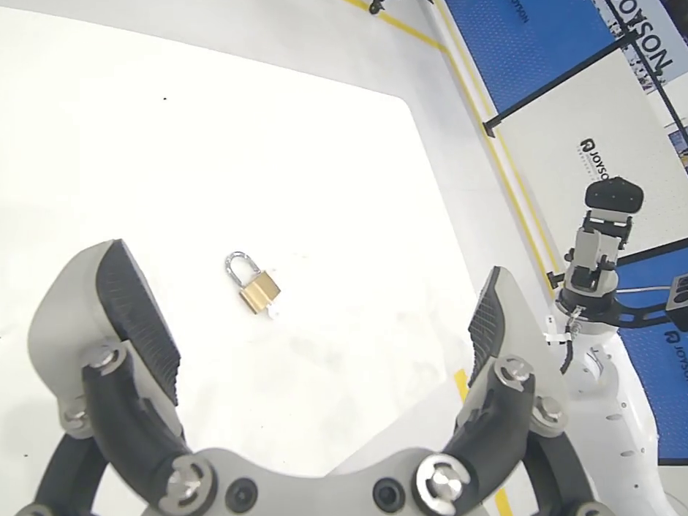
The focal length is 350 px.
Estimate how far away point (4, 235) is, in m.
0.292
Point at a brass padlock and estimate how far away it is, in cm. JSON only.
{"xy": [260, 289], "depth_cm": 42.8}
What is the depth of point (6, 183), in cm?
30.3
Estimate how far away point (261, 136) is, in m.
0.506
